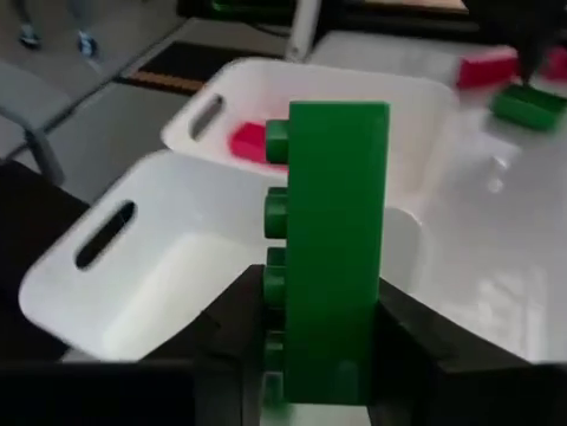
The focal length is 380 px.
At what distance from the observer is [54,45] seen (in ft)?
10.141

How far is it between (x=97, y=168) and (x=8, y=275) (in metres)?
1.530

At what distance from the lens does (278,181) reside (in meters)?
0.244

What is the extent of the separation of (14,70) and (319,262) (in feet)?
2.978

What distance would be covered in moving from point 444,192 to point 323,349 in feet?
0.965

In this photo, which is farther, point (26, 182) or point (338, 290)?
point (26, 182)

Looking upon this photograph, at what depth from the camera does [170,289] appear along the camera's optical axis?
287mm

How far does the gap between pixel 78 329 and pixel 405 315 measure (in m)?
0.219

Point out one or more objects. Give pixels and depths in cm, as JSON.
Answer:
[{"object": "long green block", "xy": [336, 225], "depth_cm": 7.9}]

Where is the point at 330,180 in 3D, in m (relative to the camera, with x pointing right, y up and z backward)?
(0.009, 0.007, -0.078)

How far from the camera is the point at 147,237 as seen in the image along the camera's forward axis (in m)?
0.278

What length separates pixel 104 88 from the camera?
101.58 inches

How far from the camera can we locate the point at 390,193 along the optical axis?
340 millimetres

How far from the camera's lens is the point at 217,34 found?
3.057 m

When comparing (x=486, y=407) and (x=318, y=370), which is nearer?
(x=486, y=407)

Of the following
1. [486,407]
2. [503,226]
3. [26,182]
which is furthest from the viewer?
[26,182]

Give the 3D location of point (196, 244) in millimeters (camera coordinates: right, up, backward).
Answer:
(-71, -26, -311)

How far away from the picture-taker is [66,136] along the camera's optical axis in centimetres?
220.4
